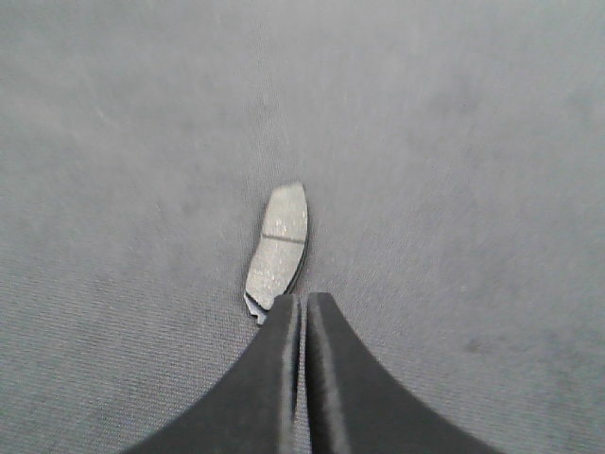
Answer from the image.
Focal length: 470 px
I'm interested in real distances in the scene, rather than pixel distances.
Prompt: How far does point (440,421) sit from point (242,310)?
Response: Approximately 10.6 inches.

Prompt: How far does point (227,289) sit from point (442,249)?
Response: Approximately 6.4 inches.

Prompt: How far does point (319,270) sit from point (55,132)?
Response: Approximately 10.4 inches.

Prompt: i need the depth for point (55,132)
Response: Approximately 16.2 inches.

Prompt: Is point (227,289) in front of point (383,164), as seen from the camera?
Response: Yes.

